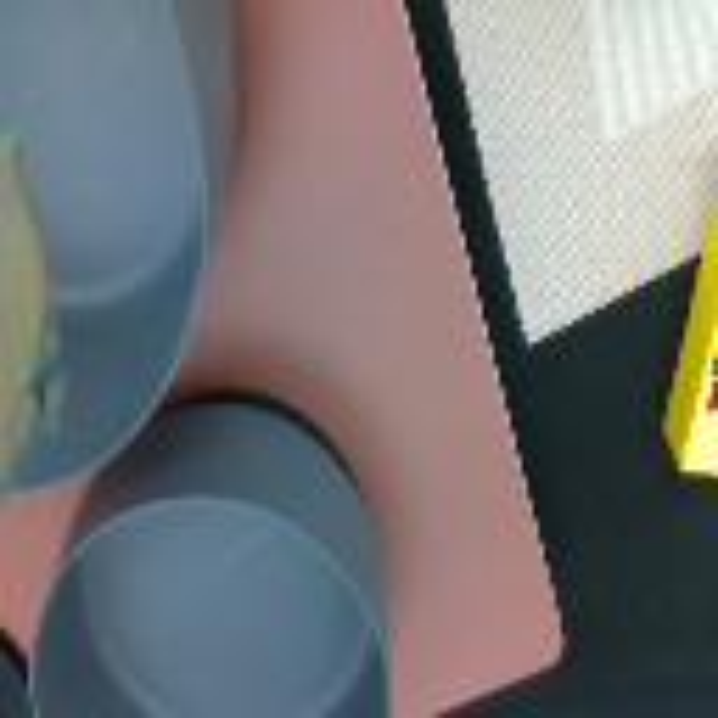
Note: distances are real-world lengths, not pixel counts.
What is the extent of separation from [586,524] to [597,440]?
0.030 metres

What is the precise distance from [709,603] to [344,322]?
192 millimetres

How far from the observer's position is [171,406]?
24.3 centimetres

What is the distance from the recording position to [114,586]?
0.839 ft

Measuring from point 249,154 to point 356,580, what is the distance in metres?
0.106

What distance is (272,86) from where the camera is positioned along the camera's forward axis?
0.684 feet

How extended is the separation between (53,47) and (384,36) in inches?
3.79

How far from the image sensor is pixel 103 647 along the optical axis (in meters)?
0.261

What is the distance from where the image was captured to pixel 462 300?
0.750 feet

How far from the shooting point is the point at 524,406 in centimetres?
26.7

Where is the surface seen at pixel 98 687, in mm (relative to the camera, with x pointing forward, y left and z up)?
(256, 96, -89)

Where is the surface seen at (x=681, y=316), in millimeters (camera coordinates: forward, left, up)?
(256, -120, 14)

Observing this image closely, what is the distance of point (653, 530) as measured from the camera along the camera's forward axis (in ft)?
0.941

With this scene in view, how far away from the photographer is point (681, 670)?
1.017 ft

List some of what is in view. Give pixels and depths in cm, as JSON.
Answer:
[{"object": "board", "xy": [367, 255], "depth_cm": 22.4}, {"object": "yellow packet", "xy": [698, 378], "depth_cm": 25.0}, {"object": "pots", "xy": [98, 227], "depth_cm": 21.5}]
